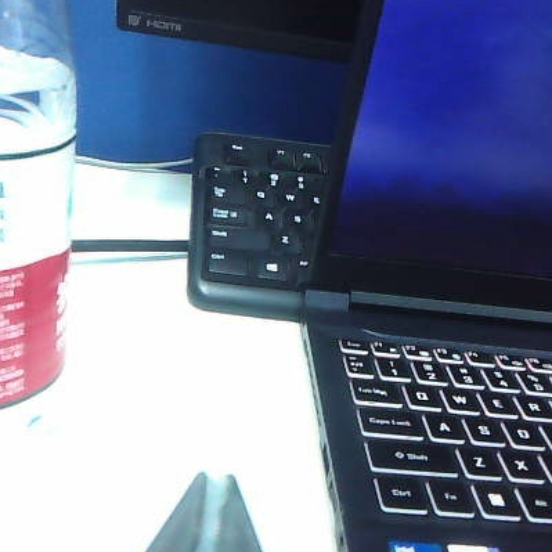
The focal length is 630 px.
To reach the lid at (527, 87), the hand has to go right.
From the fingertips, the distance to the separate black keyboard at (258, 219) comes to thirty-one centimetres.
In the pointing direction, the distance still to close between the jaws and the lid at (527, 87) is twenty-two centimetres.
